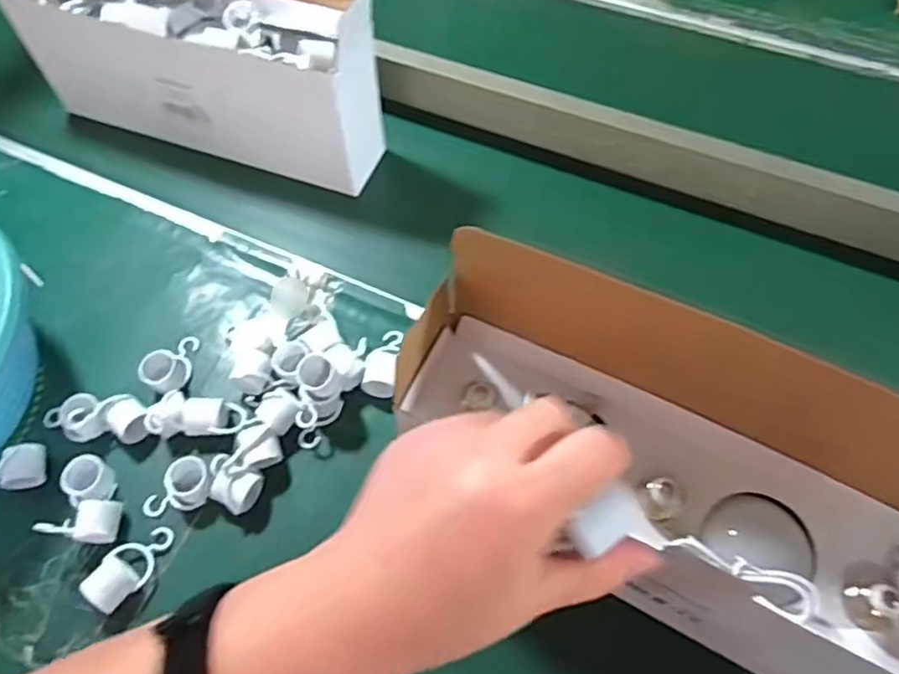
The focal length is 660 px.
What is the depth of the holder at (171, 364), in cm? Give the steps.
Edge pixels: (137, 367), (192, 367)
True span ~ 4.7 cm
Span in pixels = 192 - 137 = 55 px
Depth = focal length * true span / span in pixels = 660 * 4.7 / 55 = 56.4 cm
